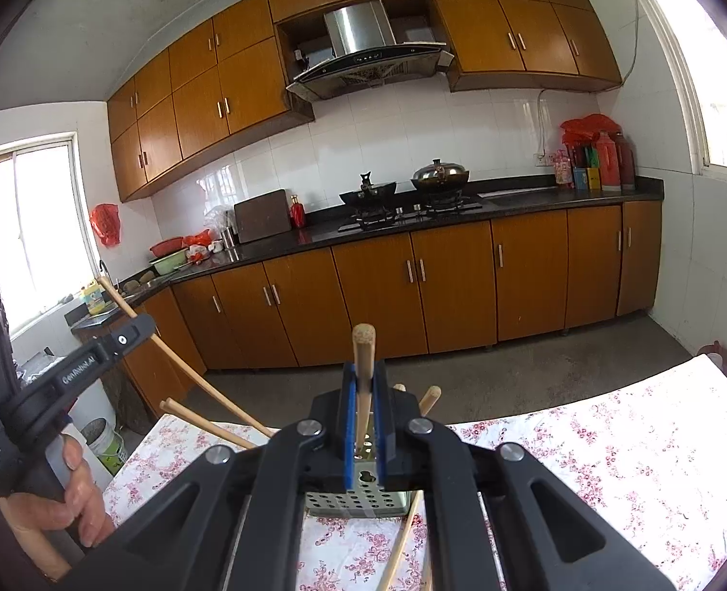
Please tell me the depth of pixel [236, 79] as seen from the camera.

~124.1 cm

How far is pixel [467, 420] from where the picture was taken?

~111.6 cm

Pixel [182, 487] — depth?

~5.1 cm

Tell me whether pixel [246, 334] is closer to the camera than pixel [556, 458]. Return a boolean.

False

